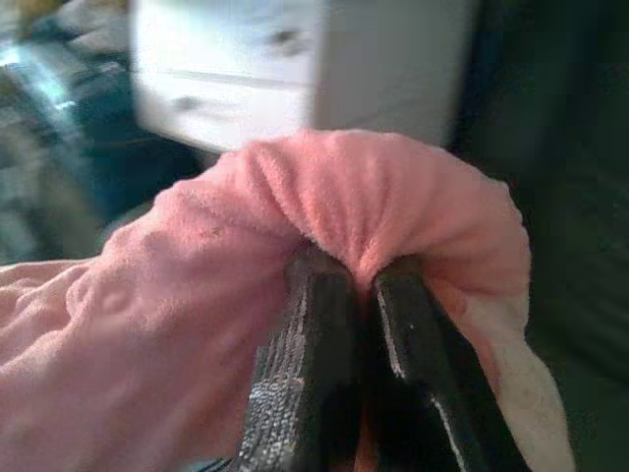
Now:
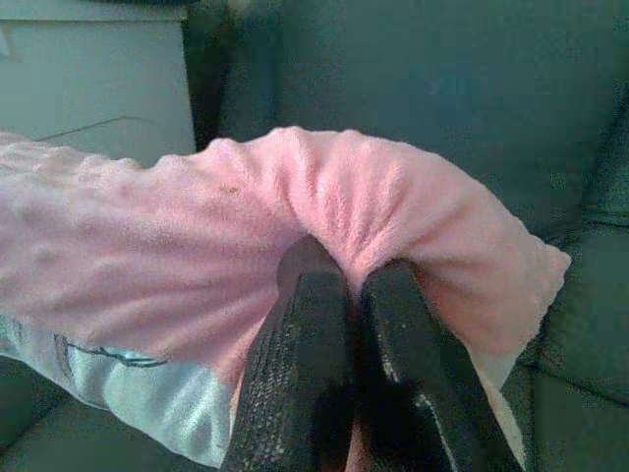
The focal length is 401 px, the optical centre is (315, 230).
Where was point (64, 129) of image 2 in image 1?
[374, 112]
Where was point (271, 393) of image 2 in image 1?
on the gripper
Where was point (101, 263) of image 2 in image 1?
out of view
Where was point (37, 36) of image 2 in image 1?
[388, 14]
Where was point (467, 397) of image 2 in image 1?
on the gripper
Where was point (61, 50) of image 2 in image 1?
[397, 29]
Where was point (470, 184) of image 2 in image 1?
moved
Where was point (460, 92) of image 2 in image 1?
out of view
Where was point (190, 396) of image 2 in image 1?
out of view
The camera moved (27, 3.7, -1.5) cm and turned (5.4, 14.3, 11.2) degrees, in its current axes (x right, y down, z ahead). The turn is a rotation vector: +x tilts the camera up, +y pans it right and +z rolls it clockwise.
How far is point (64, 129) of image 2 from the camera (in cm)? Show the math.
Same point in image 1: (374, 112)
Lens distortion: small
With the camera's turn undone = (374, 112) rotated by (-5.4, -14.3, -11.2) degrees = (254, 153)
Disparity in x = 254 − 64 = 190 px
Pixels from centre = 254 − 315 = -61 px
Depth = (focal length × move right − pixels from centre × move ahead) ÷ disparity = (401 × 27 − (-61) × (-1.5)) ÷ 190 = (10827 − 91.5) ÷ 190 = 10735.5 ÷ 190 = 56.5 cm
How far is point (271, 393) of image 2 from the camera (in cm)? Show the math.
Same point in image 1: it moves with the camera, so can't triangulate
Depth ≈ 5.7 cm
